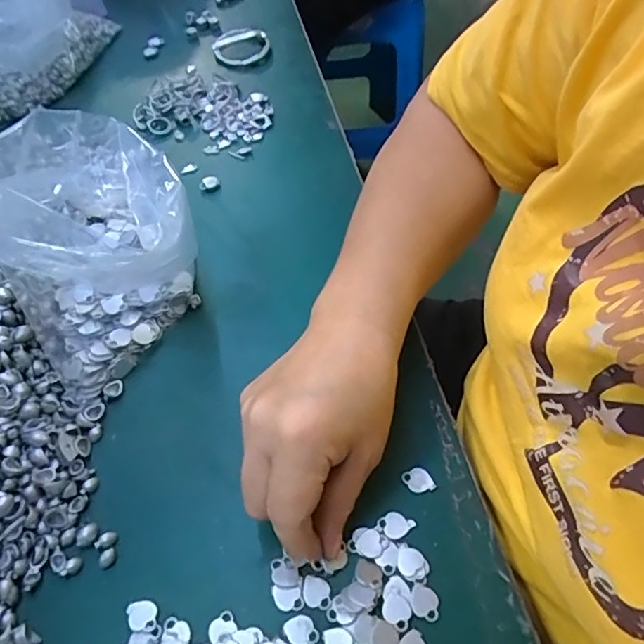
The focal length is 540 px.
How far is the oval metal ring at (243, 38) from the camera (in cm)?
56.1
